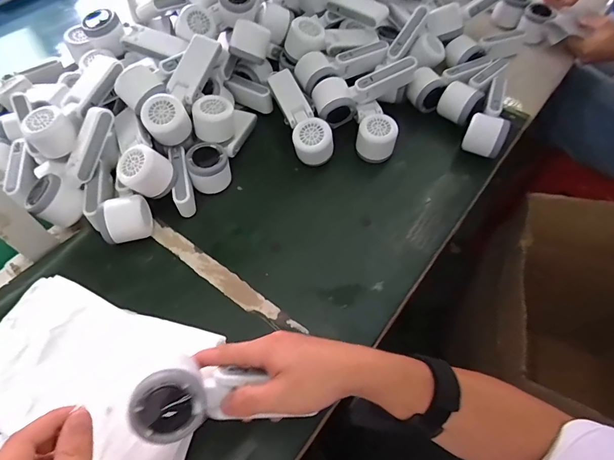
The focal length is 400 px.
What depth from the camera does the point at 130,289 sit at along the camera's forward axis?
509 millimetres

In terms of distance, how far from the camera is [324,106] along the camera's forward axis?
23.89 inches

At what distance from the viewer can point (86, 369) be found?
1.327ft

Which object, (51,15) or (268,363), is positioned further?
(51,15)

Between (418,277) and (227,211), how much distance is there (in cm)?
28.2

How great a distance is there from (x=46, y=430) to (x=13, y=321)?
205mm

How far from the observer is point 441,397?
34.4cm

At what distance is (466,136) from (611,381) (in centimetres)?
105.5

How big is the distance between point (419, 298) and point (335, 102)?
2.215 feet

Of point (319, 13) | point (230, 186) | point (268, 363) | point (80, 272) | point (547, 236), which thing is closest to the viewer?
point (268, 363)

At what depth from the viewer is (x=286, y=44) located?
65.1 cm

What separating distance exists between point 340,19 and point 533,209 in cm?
53.0

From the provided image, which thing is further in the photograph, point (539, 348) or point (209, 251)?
point (539, 348)

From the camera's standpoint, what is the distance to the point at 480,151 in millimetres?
616

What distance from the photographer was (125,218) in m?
0.500

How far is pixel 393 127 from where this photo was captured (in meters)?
0.592

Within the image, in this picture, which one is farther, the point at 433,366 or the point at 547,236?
the point at 547,236

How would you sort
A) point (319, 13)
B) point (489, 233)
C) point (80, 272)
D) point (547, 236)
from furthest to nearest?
point (489, 233), point (547, 236), point (319, 13), point (80, 272)

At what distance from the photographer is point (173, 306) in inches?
19.50

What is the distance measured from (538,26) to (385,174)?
17.82 inches

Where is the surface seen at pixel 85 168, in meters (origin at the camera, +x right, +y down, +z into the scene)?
(-0.296, -0.082, 0.527)

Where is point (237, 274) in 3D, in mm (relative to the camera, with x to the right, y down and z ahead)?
(-91, 58, 516)

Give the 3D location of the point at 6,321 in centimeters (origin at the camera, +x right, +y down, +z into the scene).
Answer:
(-31.6, 9.6, 41.5)
